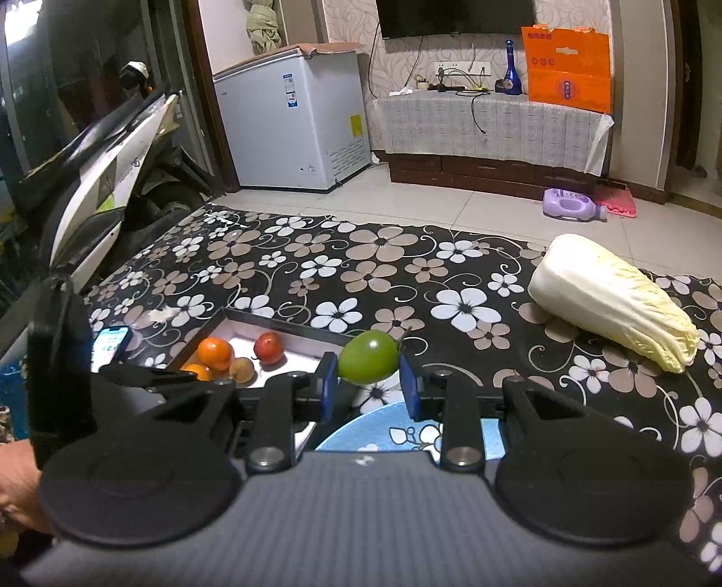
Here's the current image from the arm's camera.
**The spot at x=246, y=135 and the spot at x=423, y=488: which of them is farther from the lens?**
The spot at x=246, y=135.

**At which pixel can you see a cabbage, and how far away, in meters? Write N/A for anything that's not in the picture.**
x=613, y=300, 0.25 metres

